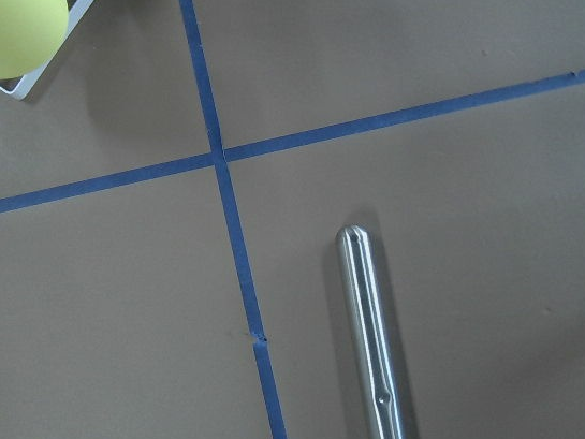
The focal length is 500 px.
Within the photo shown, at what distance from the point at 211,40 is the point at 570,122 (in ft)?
0.882

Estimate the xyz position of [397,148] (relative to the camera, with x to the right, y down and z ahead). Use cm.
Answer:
(7.6, -5.2, 36.9)

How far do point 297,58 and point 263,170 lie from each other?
0.086 meters

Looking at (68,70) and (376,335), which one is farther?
(68,70)

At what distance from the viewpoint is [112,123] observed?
0.367m

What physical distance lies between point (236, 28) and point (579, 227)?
0.288 meters

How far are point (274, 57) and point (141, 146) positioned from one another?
0.118 metres

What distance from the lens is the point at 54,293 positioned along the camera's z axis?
359 millimetres

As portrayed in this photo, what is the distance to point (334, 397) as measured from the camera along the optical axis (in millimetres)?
356

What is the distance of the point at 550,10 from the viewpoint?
377mm

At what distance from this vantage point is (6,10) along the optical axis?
253 millimetres

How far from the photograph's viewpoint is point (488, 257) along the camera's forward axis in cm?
36.4

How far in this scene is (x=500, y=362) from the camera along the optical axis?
35.9 cm

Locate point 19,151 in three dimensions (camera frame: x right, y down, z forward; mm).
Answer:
(-202, -50, 365)

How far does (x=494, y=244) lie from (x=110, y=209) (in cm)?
28.0

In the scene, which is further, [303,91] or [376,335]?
[303,91]

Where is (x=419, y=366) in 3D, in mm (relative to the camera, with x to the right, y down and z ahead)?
(91, 105, 359)

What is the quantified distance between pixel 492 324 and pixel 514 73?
0.602 ft

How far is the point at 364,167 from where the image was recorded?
367mm

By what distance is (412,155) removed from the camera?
1.209 ft
